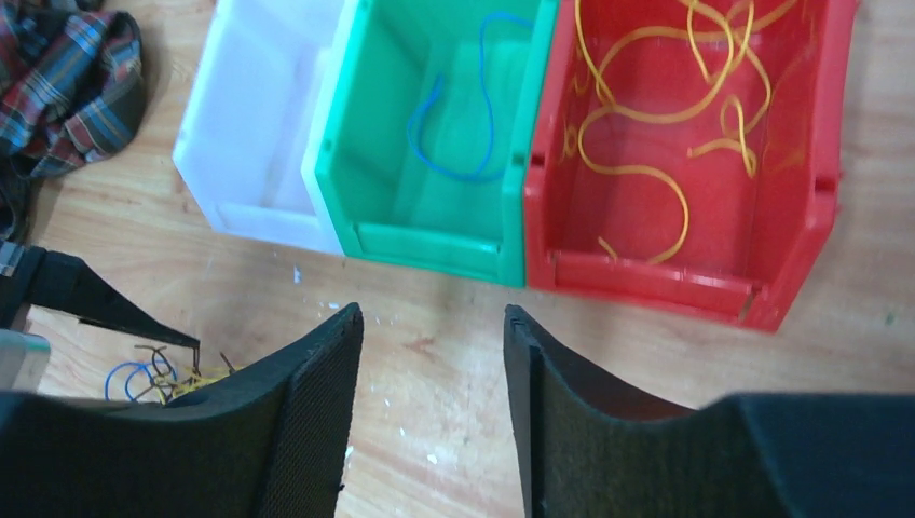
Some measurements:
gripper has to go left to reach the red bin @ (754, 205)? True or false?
False
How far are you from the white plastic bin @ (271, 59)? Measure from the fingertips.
30.3 centimeters
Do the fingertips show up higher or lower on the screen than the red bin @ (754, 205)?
Lower
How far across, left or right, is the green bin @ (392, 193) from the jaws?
3.7 centimeters to the left
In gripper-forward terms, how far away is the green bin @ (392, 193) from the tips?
15.9 centimeters
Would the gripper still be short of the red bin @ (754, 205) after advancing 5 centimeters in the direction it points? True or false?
True
